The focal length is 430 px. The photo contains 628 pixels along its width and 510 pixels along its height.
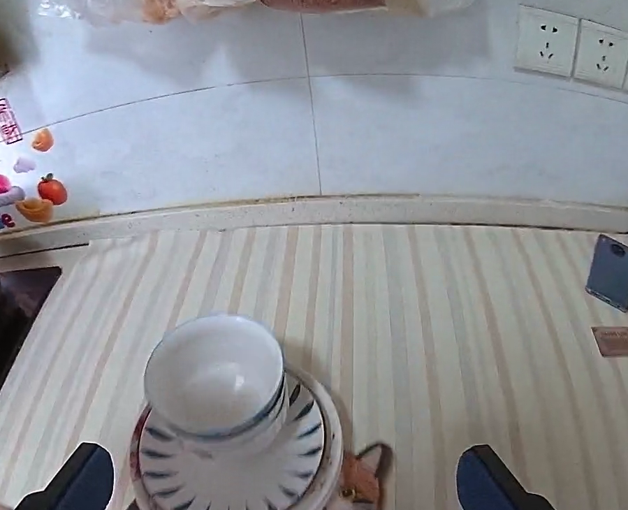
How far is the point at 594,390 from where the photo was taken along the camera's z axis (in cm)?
41.0

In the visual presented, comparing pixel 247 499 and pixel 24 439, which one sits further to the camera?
pixel 24 439

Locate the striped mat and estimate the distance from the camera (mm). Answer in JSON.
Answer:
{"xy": [462, 341], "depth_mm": 479}

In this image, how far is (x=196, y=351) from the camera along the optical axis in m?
0.368

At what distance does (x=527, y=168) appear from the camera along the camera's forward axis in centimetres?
58.4

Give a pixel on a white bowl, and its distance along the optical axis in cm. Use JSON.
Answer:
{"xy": [217, 382], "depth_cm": 37.8}

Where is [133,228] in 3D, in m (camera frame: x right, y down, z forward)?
(-0.297, -0.051, 0.679)

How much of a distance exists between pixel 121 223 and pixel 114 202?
0.125 feet

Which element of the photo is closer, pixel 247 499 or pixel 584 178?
pixel 247 499

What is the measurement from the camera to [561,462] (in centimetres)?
35.3

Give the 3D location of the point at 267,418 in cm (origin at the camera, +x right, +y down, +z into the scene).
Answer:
(-3.6, 12.6, 31.6)

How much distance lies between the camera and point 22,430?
1.363ft

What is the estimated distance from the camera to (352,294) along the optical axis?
0.547 metres

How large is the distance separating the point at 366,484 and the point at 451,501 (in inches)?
3.32

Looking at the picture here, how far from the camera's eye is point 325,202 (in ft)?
2.102

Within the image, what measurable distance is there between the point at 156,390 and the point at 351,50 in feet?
1.432

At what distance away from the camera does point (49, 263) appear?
665 mm

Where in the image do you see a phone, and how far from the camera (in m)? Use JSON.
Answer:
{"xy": [610, 270], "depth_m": 0.546}

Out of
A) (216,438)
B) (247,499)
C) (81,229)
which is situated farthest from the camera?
(81,229)

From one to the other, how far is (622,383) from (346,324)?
1.174 feet
